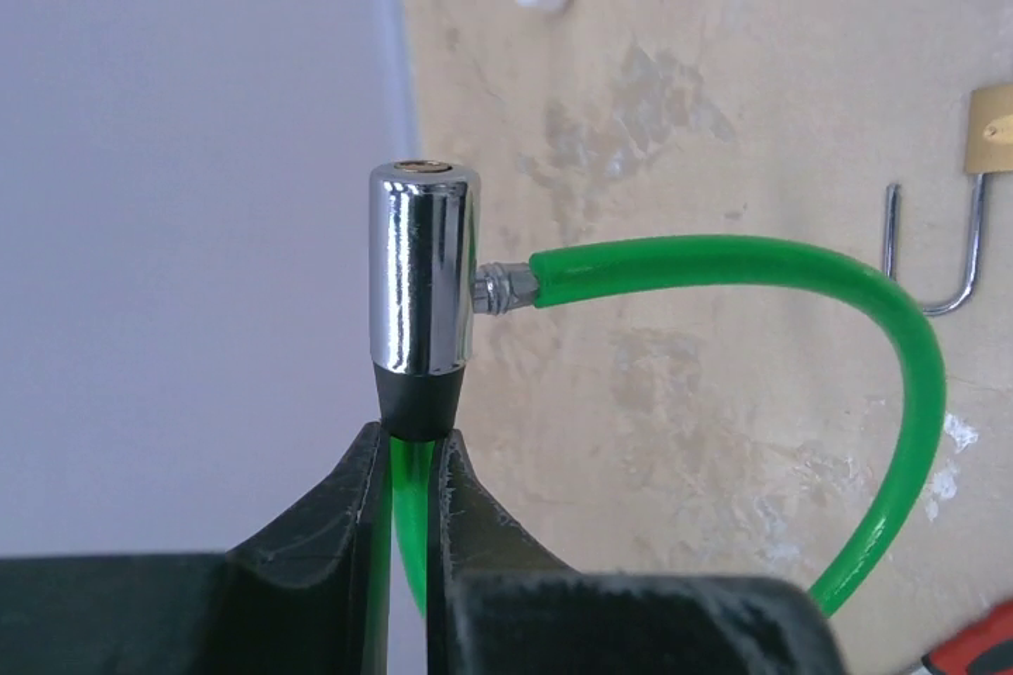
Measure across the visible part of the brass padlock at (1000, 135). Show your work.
Actual span ≈ 4.4 cm
Edges: (1000, 86), (1000, 172)
Span in the image = 172 - 86 = 86 px
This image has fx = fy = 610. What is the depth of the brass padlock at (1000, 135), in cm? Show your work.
Depth = focal length · actual span / span in the image = 610 · 4.4 / 86 = 31.2 cm
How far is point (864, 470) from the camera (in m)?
0.40
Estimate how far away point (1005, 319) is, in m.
0.34
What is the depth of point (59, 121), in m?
0.47
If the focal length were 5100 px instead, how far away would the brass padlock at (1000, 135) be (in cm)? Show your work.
Depth = focal length · actual span / span in the image = 5100 · 4.4 / 86 = 260.9 cm
